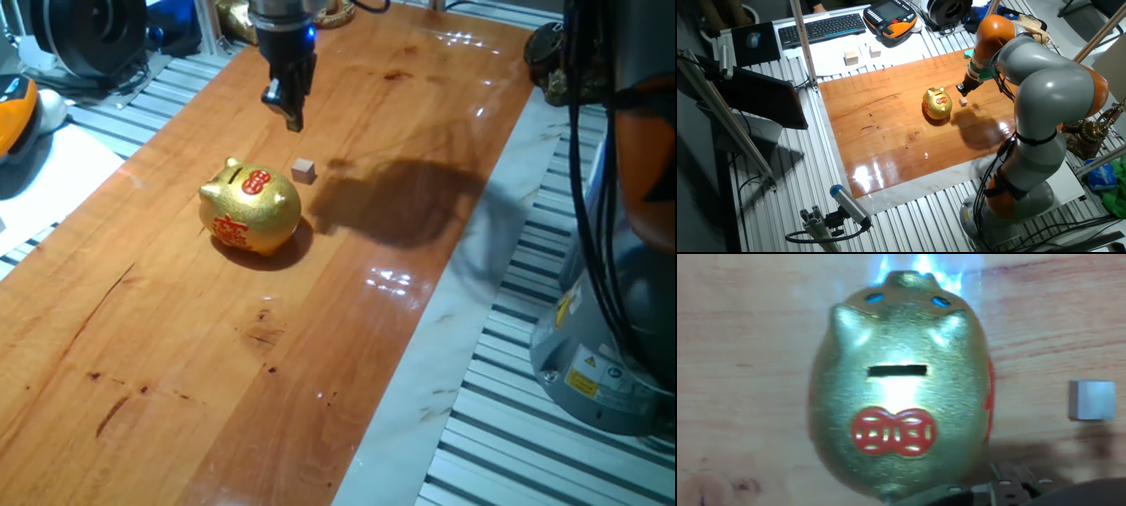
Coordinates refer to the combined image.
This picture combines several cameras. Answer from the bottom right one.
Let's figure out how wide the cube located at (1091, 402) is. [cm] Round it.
Roughly 4 cm

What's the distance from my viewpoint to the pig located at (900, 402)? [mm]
Roughly 278 mm

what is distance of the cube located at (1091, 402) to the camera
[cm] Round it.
Roughly 37 cm

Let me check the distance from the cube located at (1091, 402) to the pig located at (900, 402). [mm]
Roughly 171 mm

